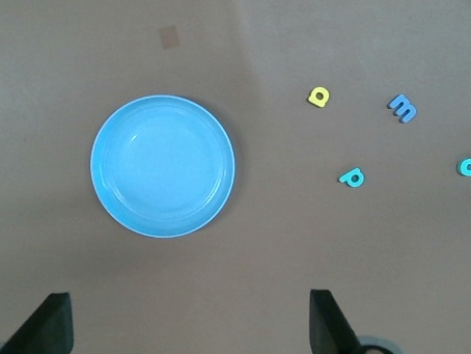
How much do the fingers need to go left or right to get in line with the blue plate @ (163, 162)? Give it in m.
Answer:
left: 0.067 metres
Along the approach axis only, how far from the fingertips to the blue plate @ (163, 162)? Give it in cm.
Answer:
40.6 centimetres
